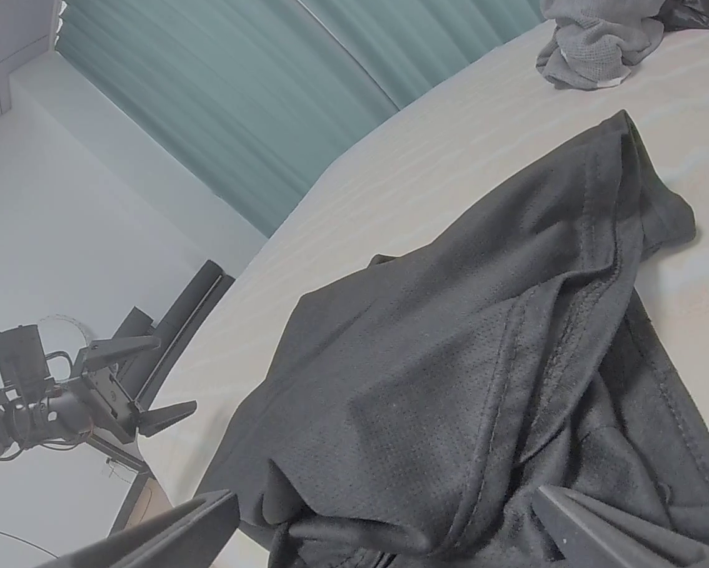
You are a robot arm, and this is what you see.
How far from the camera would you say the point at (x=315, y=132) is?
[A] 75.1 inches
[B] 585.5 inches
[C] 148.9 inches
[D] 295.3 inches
[A] 75.1 inches
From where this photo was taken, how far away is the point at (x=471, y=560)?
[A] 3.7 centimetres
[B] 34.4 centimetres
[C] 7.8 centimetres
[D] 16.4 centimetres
[C] 7.8 centimetres
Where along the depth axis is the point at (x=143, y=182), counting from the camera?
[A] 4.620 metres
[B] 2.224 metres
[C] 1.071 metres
[B] 2.224 metres
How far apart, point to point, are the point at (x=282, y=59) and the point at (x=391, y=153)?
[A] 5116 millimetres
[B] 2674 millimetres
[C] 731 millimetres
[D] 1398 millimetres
[D] 1398 millimetres
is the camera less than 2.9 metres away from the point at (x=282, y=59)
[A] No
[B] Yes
[B] Yes
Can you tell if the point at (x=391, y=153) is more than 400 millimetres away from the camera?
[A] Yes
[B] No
[A] Yes
